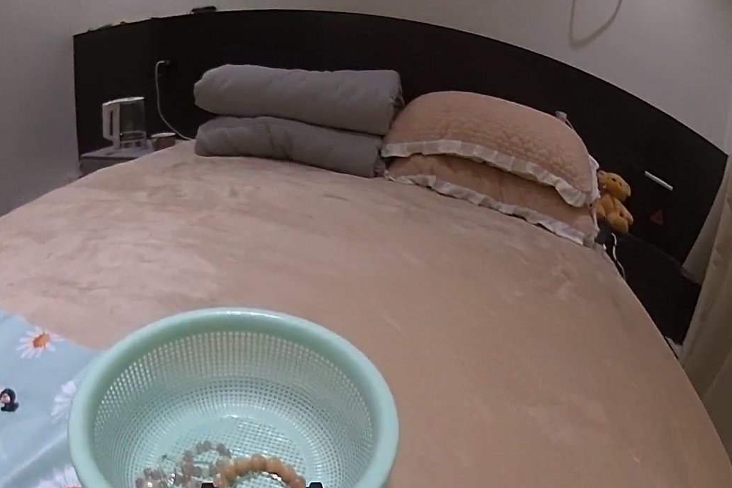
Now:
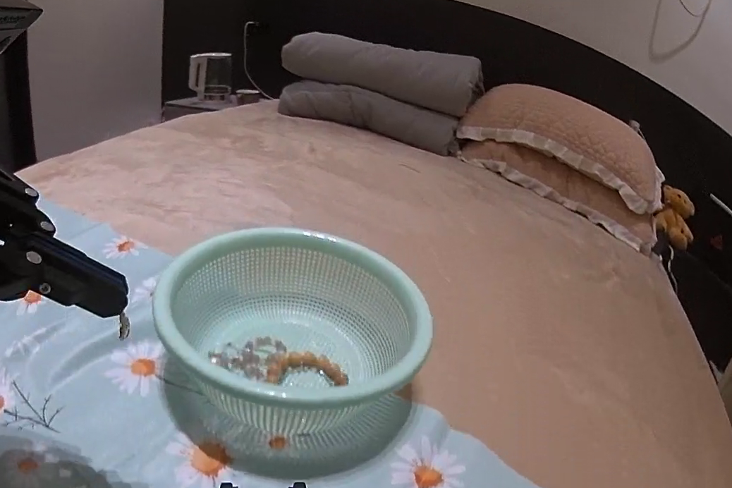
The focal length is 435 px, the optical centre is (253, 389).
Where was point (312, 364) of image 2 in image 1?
[262, 468]
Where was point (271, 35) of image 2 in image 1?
[182, 73]
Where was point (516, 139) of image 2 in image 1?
[444, 150]
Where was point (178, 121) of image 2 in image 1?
[92, 177]
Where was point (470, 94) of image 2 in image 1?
[391, 110]
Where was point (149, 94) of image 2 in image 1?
[65, 147]
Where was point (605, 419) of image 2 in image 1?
[586, 454]
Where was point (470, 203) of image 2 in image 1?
[405, 228]
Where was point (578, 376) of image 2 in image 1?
[551, 411]
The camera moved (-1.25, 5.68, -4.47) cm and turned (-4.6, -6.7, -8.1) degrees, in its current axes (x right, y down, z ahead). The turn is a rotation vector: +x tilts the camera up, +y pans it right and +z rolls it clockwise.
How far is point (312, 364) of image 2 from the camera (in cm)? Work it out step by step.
Same point in image 1: (262, 468)
Lens distortion: small
Corrected for the turn = (262, 468) rotated by (4.6, 6.7, 8.1) degrees = (304, 437)
Disparity in y = 437 - 364 = 73 px
Pixels from centre = 437 - 389 = 48 px
Depth = (focal length * move down - pixels from centre * move ahead) / disparity = (435 * 5.68 - 48 * (-4.47)) / 73 = (2470.8 - (-214.56)) / 73 = 2685.36 / 73 = 36.8 cm
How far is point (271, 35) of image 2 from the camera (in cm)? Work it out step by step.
Same point in image 1: (182, 73)
Lens distortion: too large to triangulate
Depth by eye ~ 146.0 cm
